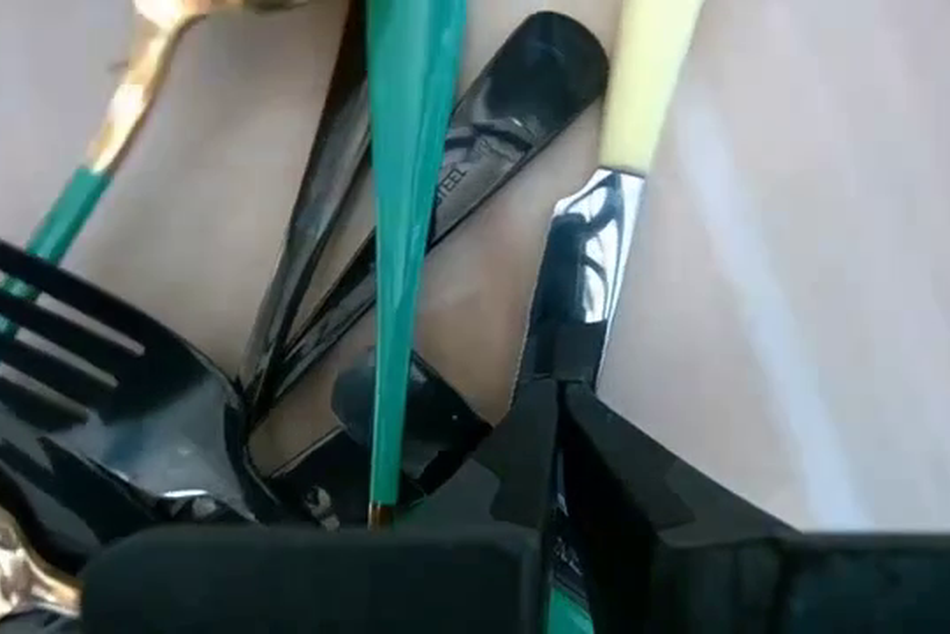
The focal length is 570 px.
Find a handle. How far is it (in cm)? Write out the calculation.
Position in the image: (658, 37)
Endpoints: (611, 74), (673, 88)
Apparent size = sqrt((673 - 611)^2 + (88 - 74)^2) = 64 px
Physical size: about 1.2 cm
Depth = focal length * physical size / apparent size = 570 * 1.2 / 64 = 10.7 cm
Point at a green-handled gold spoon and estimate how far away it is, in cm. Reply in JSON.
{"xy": [69, 213], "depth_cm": 10.9}
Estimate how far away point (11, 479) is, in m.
0.106
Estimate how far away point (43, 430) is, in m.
0.108
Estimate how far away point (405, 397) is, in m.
0.113
